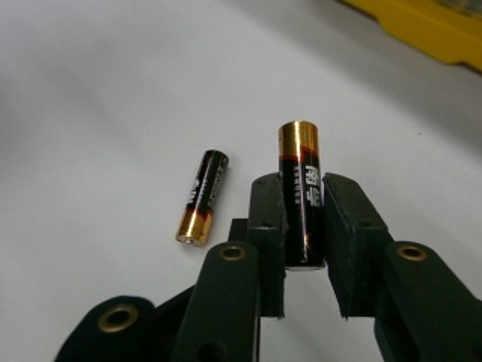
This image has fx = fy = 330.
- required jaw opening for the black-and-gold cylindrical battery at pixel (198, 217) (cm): 1.3
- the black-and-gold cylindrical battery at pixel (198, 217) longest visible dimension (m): 0.048
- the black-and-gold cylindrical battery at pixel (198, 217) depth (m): 0.153
